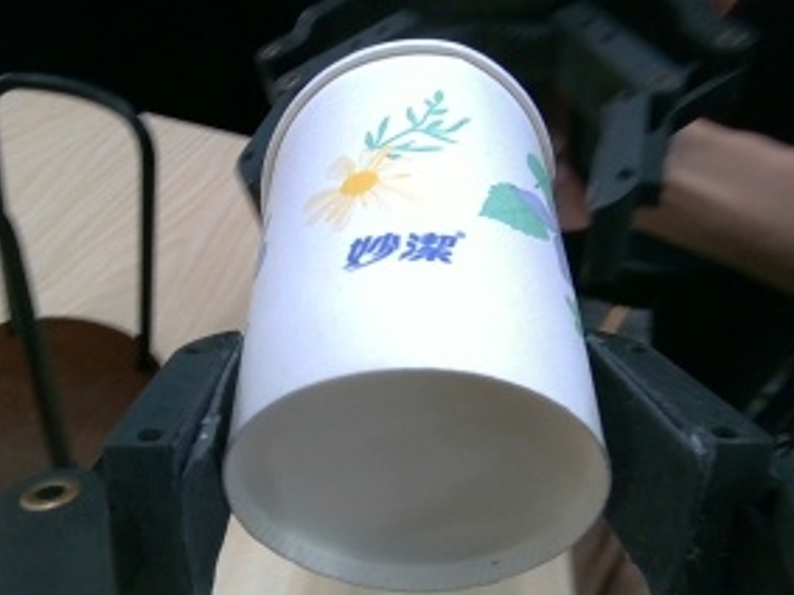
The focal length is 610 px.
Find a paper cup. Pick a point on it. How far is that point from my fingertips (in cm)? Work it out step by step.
Where the fingertips would meet: at (403, 377), depth ≈ 11.4 cm
Paper cup: at (419, 475), depth ≈ 7.4 cm
Forward = object depth − fingertip depth = 7.4 − 11.4 = -4.0 cm
Right of the fingertips ≈ -0.1 cm
Down from the fingertips ≈ 0.9 cm
Straight-line distance = √(forward² + right² + down²) = √((-4.0)² + (-0.1)² + 0.9²) = 4.1 cm
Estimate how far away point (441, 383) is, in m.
0.063
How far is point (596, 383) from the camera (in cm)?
8.2
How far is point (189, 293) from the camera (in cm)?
34.7
